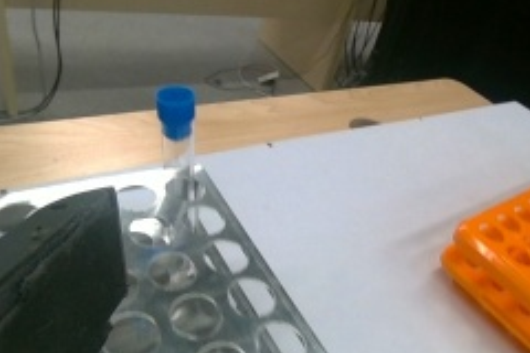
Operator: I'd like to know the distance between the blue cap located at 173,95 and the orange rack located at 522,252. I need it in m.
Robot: Around 0.23 m.
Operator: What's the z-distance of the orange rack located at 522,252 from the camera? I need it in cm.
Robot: Around 31 cm.
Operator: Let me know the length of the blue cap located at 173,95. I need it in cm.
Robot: Around 2 cm.
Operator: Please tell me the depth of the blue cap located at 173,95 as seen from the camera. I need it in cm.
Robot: Around 20 cm.
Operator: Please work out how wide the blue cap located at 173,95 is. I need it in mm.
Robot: Around 15 mm.
